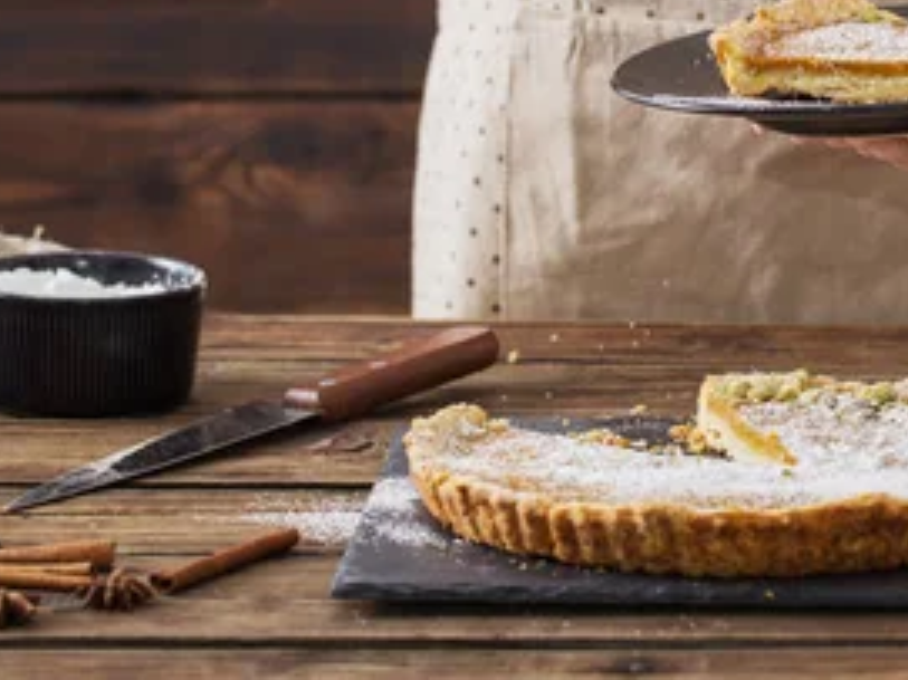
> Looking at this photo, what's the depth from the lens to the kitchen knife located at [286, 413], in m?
1.56 meters
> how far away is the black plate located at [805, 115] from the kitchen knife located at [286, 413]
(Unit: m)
0.25 meters
